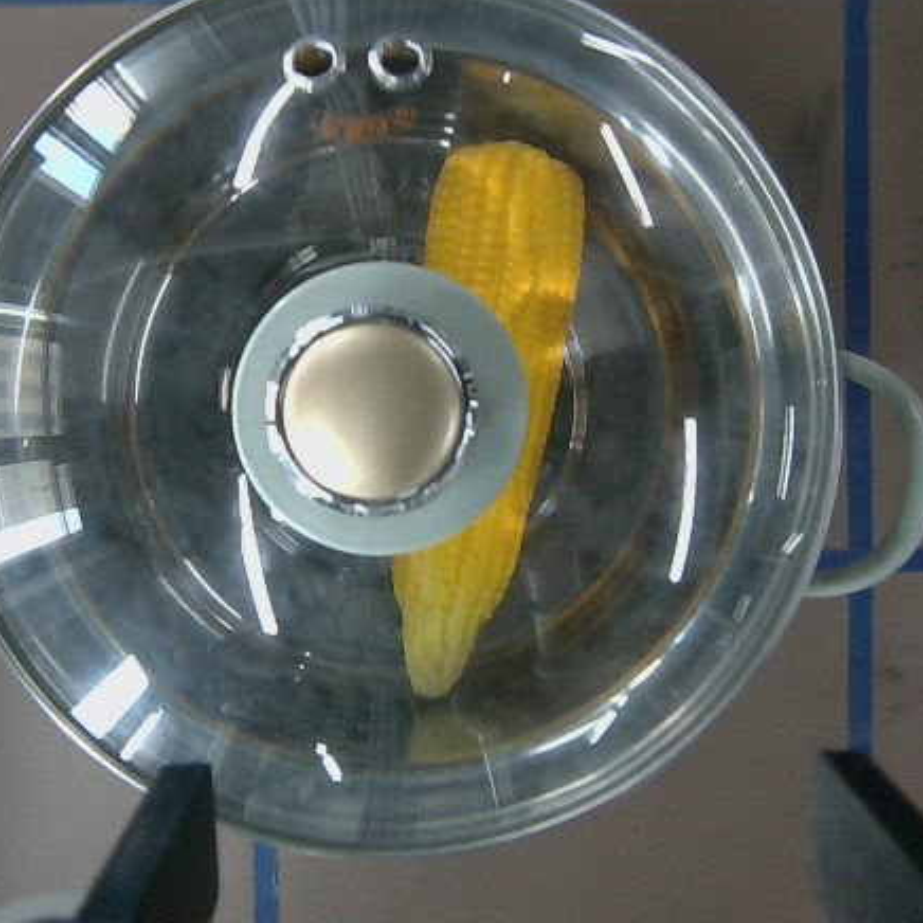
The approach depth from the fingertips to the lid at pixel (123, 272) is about 145 millimeters.
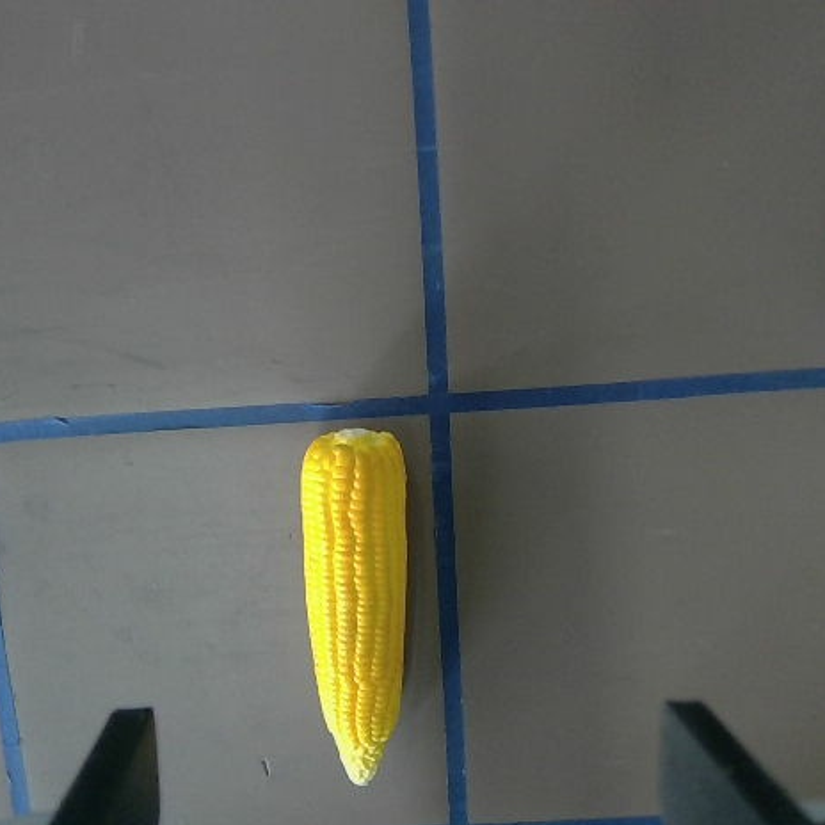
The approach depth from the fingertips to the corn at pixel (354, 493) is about 210 millimeters.
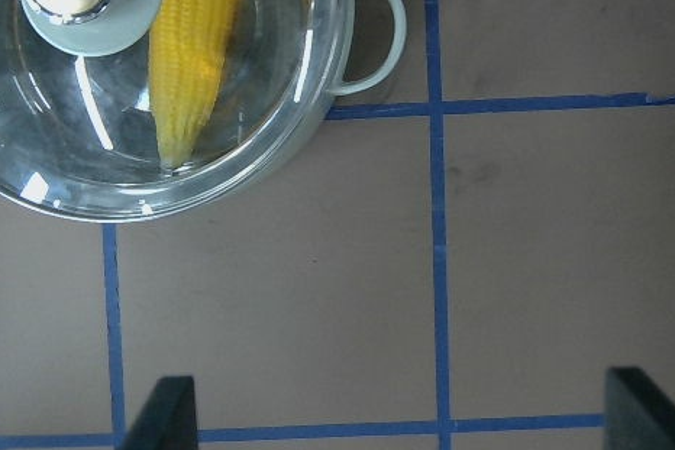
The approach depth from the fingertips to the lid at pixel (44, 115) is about 258 millimeters.
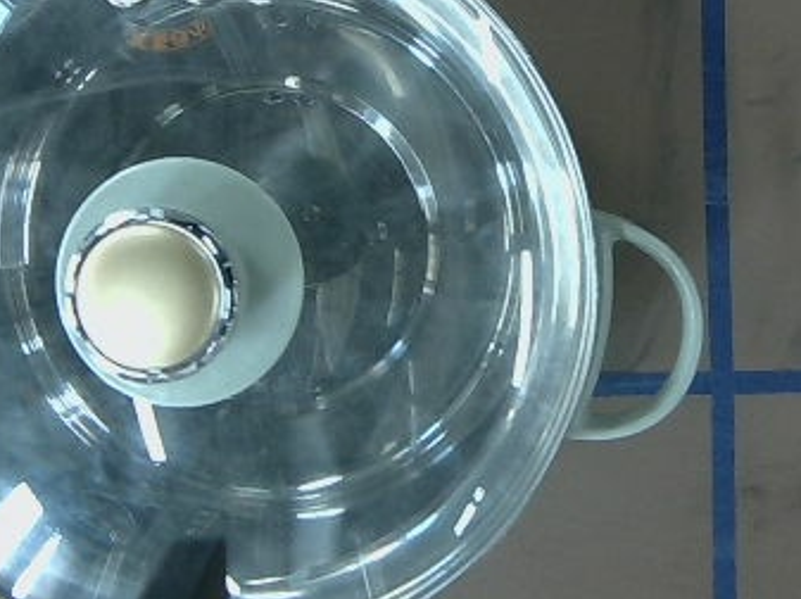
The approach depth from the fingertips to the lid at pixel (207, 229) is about 132 millimeters.
